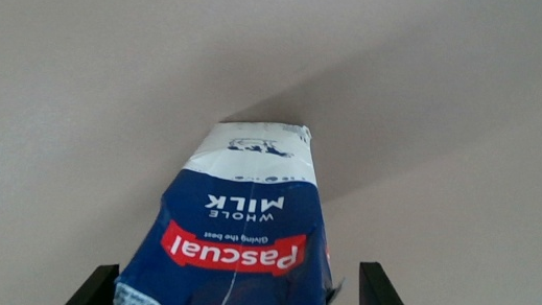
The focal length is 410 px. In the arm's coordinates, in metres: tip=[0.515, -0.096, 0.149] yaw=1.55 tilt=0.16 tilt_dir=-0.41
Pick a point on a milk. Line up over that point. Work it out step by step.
Milk: at (238, 256)
Where the gripper would land: (262, 147)
Error right in the image ≈ 0.002 m
Error up in the image ≈ 0.016 m, ignoring height (the point only appears below the landing spot because of the viewpoint)
Image right, in the arm's axes = (cos(yaw), sin(yaw)) = (cos(1.55), sin(1.55)) = (0.021, 1.000)
Image up, in the arm's axes = (-sin(yaw), cos(yaw)) = (-1.000, 0.021)
Move = error right · image right + error up · image up = 0.002 · (0.021, 1.000) + 0.016 · (-1.000, 0.021) = (-0.016, 0.002) m
Target = tip + move = (0.515, -0.096) + (-0.016, 0.002) = (0.499, -0.094) m
Length of the move = √((-0.016)² + 0.002²) = 0.016 m
Lined up already (within 0.02 m)? 0.016 < 0.02, so yes
